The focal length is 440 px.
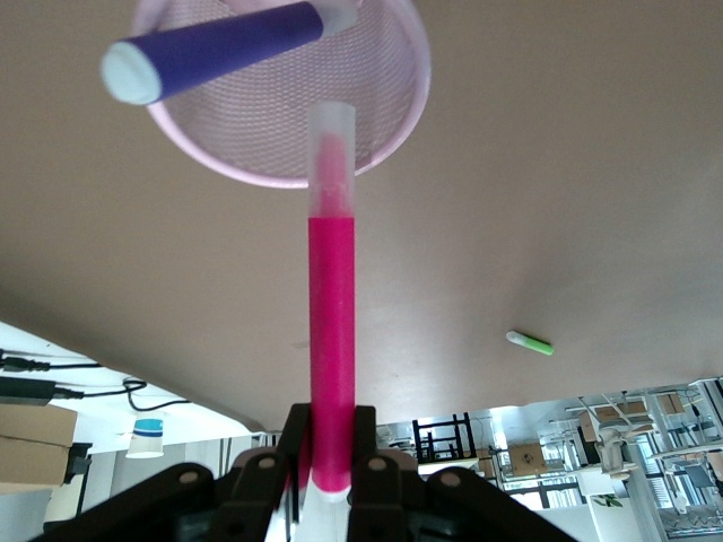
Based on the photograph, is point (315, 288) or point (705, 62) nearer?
point (315, 288)

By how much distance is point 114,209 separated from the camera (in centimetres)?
32.5

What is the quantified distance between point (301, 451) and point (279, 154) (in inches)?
4.50

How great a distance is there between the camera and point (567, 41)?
0.772 feet

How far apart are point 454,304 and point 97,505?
0.474 m

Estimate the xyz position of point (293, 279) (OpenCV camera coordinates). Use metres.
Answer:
(-0.072, 0.007, 0.446)

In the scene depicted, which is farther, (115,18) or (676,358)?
(676,358)

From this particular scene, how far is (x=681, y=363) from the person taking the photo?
0.918 m

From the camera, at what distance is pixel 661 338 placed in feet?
2.453

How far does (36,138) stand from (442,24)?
245 millimetres

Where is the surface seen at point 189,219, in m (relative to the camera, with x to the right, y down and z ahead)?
(-0.138, -0.042, 0.344)

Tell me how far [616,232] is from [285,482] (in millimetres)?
415

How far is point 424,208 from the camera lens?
0.358m

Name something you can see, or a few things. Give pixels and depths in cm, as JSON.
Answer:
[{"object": "purple pen", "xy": [216, 51], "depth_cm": 12.6}]

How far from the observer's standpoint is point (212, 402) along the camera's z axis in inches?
33.80

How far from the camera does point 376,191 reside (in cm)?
33.6

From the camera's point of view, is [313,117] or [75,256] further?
[75,256]

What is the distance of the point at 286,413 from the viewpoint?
100.1 cm
